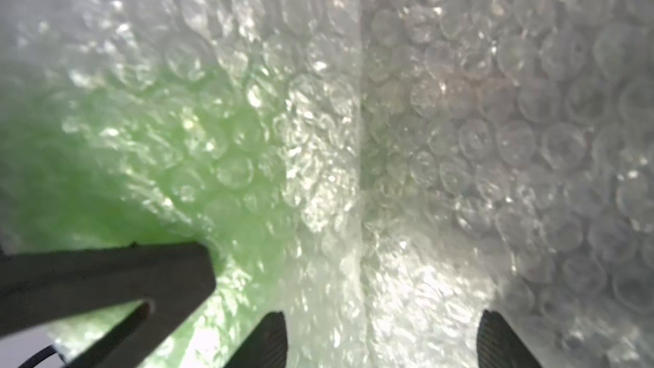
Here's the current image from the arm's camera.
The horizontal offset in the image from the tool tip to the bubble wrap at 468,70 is 2.1 cm to the right.
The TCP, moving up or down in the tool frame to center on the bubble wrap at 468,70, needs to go 6.2 cm up.
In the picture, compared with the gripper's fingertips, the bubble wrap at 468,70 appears higher.
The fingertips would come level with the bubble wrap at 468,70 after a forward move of 2.2 cm.
